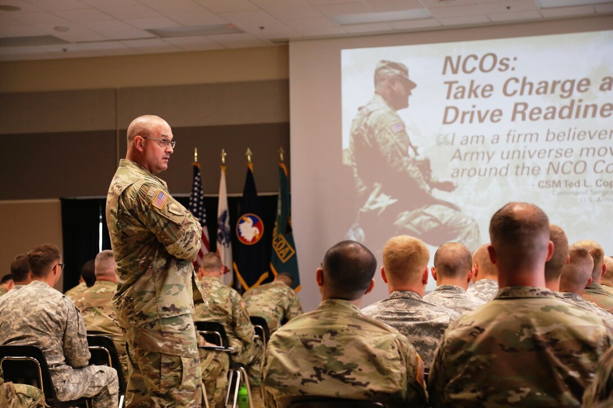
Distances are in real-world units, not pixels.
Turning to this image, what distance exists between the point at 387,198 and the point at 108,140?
13.5ft

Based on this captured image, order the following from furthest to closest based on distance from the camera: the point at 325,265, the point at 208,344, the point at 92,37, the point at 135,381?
the point at 92,37 → the point at 208,344 → the point at 135,381 → the point at 325,265

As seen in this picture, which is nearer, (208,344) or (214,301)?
(208,344)

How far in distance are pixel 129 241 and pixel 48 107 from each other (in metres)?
7.70

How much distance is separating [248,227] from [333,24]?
2785mm

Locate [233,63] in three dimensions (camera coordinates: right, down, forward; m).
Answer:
(-1.01, -1.95, 9.59)

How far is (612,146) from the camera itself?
791 cm

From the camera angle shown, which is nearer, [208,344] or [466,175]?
[208,344]

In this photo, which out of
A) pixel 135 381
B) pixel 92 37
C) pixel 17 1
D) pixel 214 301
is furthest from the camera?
pixel 92 37

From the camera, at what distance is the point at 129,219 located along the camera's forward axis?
308 cm

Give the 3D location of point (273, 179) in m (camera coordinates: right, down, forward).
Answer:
(-0.45, -0.34, 9.39)

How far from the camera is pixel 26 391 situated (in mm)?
3605

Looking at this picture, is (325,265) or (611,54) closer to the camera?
(325,265)

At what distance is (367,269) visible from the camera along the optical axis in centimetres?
221

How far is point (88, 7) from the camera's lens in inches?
310

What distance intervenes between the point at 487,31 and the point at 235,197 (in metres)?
3.91

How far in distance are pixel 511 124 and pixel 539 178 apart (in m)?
0.73

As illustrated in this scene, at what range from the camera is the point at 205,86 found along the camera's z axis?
9633 mm

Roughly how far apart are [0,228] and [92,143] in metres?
1.86

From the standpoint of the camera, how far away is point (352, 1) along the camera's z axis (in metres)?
7.72

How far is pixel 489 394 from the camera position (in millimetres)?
1851

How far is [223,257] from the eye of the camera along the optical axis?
884 centimetres

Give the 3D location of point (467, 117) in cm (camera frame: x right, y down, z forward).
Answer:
(196, -105, 839)
